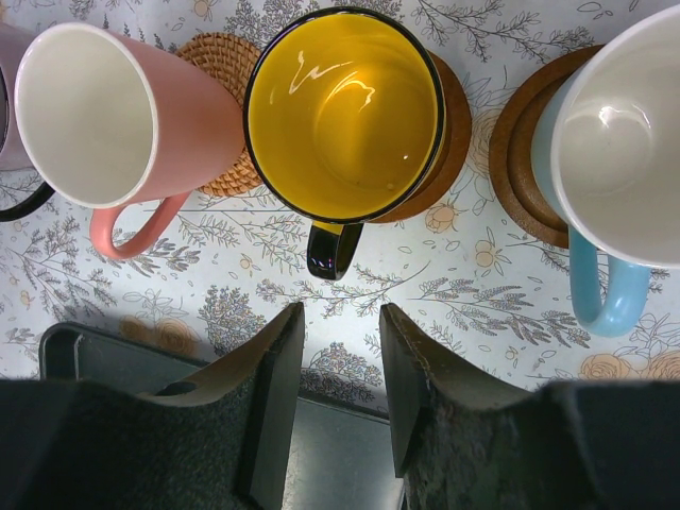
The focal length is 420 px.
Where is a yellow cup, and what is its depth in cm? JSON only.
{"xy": [345, 114], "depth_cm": 25.4}
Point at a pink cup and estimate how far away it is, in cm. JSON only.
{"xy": [125, 124], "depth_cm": 24.0}
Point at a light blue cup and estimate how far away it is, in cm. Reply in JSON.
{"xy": [606, 143], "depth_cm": 21.9}
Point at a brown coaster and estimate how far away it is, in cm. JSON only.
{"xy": [225, 55], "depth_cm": 27.3}
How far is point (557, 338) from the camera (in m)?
0.262
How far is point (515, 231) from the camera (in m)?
0.254
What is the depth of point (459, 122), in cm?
24.0
